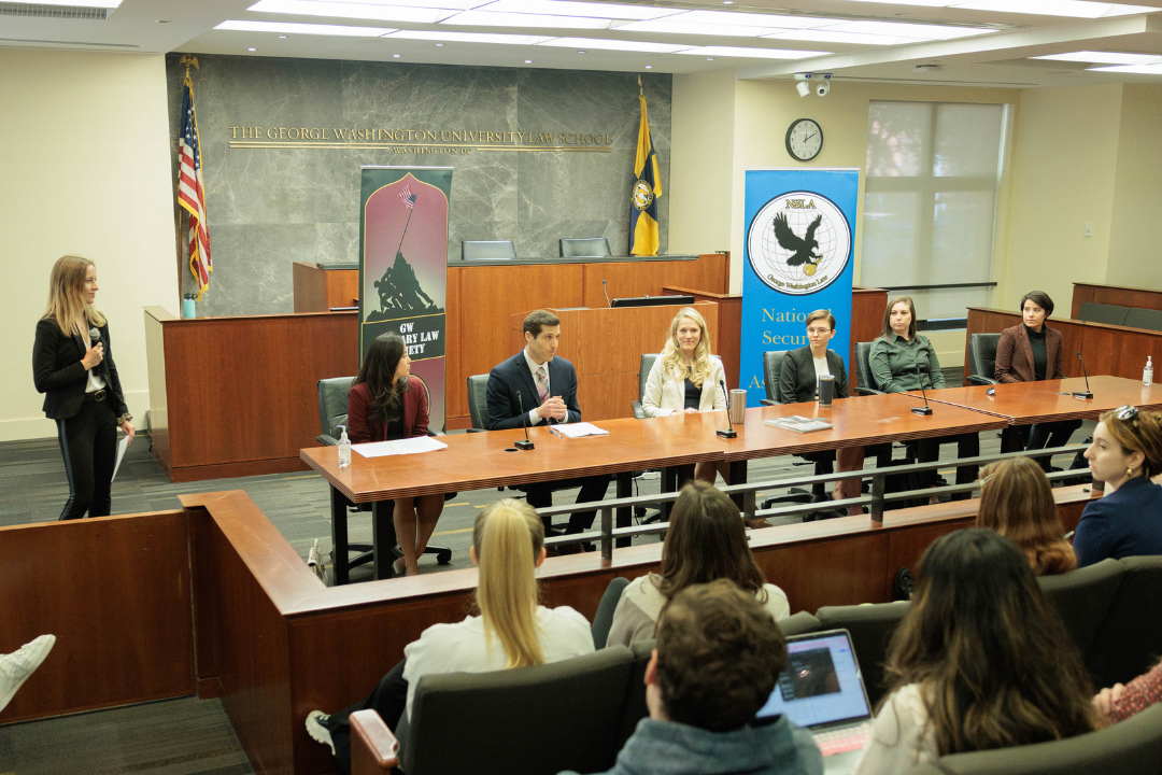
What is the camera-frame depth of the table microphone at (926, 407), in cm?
529.7
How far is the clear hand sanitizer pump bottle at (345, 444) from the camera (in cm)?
414.1
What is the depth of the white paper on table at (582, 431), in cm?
480.5
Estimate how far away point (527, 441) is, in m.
4.477
